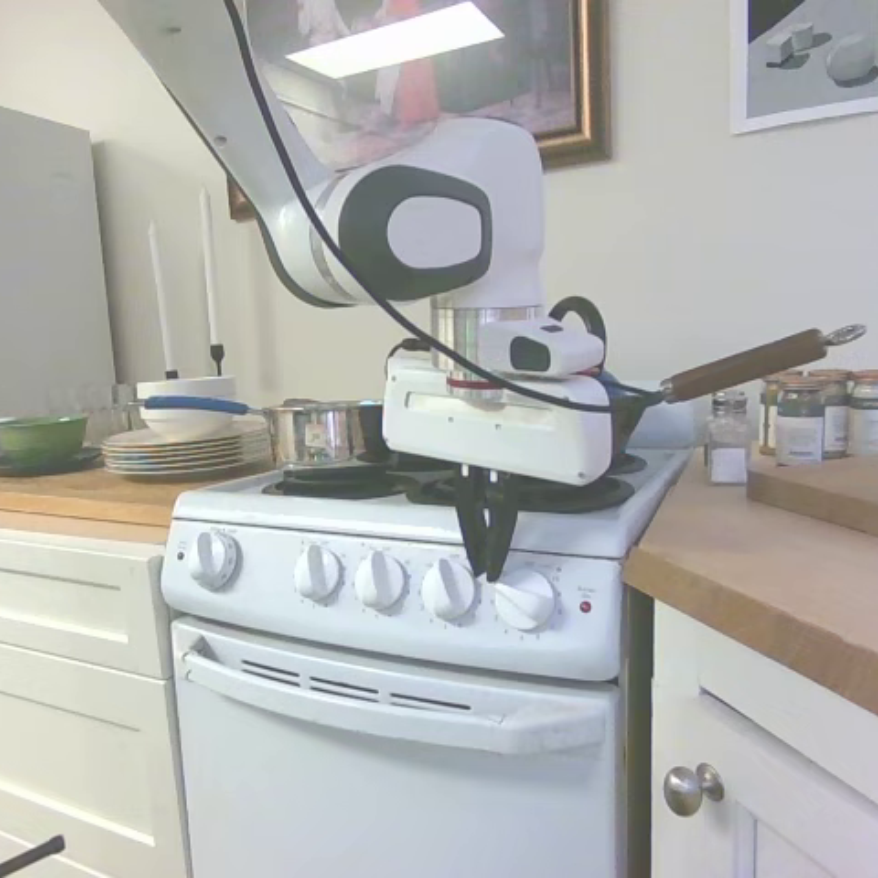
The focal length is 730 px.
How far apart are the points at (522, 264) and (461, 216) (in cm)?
7.0
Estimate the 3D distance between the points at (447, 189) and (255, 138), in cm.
15.4
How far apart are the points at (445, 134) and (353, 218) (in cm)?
10.2
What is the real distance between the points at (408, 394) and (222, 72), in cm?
27.2
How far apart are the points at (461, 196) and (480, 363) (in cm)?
11.7
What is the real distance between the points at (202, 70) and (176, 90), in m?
0.02
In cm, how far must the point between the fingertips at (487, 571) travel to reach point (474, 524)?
4.6
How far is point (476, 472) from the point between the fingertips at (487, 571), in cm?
8.9
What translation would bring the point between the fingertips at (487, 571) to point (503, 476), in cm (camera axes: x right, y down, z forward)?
0.7, -8.2, -4.4
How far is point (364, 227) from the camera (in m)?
0.45
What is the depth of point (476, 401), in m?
0.56
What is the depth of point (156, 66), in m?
0.46
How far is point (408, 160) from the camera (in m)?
0.47
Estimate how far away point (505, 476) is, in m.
0.56
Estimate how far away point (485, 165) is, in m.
0.49
